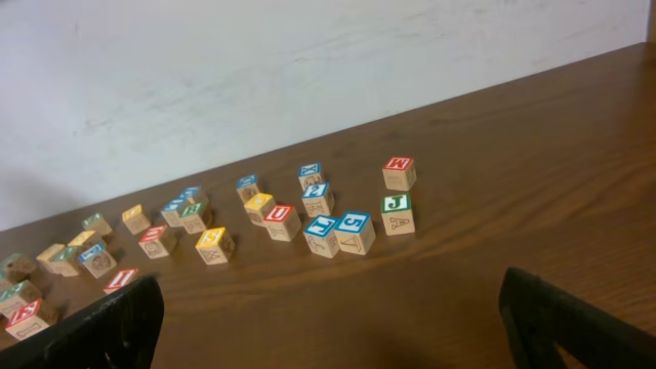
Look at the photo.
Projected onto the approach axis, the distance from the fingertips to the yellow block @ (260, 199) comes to 12.2 inches.
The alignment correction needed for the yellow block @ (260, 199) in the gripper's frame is 3.3 inches left and 4.9 inches down.
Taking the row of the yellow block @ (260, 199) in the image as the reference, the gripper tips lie below it.
